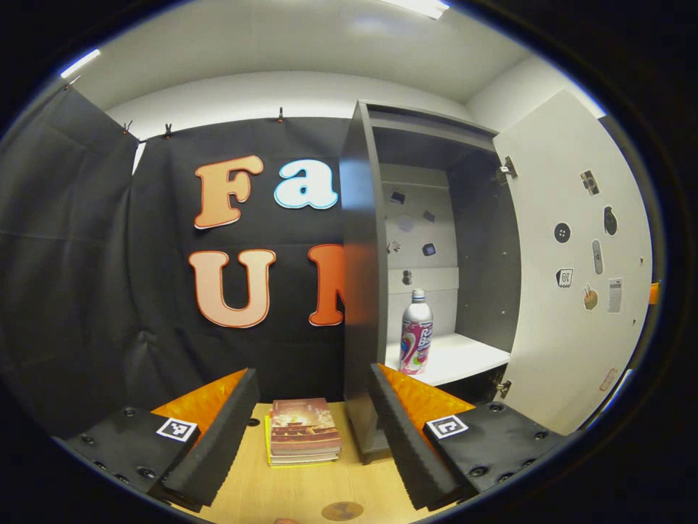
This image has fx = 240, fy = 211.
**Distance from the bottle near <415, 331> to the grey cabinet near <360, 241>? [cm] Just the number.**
23.0

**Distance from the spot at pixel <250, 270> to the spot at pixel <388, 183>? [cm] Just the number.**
56.7

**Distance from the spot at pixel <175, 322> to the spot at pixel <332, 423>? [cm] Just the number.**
71.0

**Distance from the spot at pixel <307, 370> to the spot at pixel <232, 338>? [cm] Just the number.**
30.7

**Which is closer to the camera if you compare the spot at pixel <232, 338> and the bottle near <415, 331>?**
bottle near <415, 331>

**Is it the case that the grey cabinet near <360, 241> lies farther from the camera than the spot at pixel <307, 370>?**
no

